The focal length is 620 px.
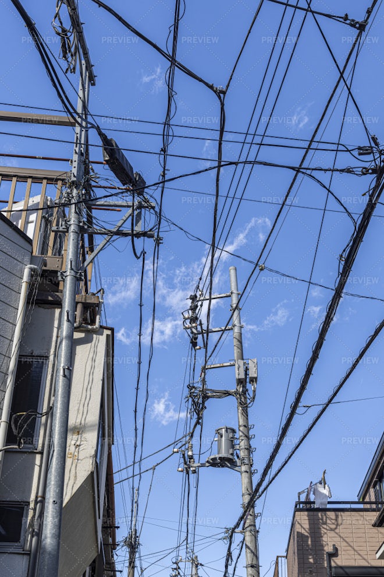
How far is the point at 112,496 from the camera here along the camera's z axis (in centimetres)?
1616

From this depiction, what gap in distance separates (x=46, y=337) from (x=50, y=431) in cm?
172

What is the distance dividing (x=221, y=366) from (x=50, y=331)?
21.4ft

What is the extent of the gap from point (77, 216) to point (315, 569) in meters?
12.7

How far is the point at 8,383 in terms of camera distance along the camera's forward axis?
921cm

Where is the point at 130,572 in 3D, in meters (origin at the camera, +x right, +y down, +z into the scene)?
(-2.82, 12.89, 28.31)

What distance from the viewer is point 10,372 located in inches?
366

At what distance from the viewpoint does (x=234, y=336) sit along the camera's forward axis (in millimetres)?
15867

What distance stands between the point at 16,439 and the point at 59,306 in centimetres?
228

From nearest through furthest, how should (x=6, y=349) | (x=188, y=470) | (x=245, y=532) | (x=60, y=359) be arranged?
(x=60, y=359) → (x=6, y=349) → (x=245, y=532) → (x=188, y=470)

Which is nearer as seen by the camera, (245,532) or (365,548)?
(245,532)

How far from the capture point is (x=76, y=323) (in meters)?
10.5

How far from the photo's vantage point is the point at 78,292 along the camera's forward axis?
1175 centimetres

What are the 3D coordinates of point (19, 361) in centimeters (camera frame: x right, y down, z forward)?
(-277, 117, 998)

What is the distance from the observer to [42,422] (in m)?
9.54

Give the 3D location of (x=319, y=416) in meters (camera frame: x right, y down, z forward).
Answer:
(2.31, 2.31, 11.23)

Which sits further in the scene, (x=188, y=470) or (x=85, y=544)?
(x=188, y=470)

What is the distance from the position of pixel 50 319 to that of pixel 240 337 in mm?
6532

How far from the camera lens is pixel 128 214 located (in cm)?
991

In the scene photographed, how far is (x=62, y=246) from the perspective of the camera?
499 inches

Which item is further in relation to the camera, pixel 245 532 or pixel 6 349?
pixel 245 532

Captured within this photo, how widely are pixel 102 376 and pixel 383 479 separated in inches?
580

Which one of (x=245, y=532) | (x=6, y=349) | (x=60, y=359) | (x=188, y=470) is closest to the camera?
(x=60, y=359)
